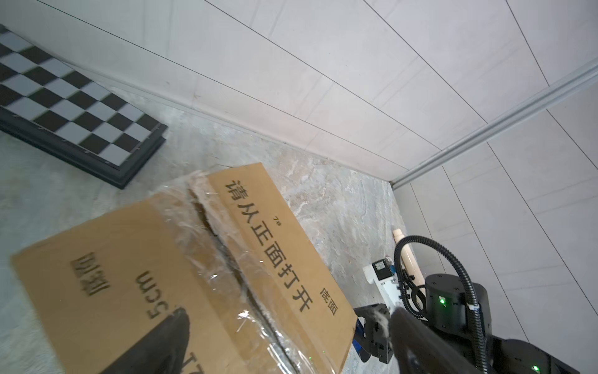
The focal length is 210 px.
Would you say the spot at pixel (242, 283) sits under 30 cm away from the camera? Yes.
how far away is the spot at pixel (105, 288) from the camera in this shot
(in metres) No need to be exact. 0.14 m.
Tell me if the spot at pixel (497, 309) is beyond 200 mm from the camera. Yes.
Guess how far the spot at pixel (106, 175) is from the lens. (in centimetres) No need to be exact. 32 cm.
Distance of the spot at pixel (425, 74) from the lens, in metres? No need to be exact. 0.49 m.
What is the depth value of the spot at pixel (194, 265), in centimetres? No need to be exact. 17 cm.
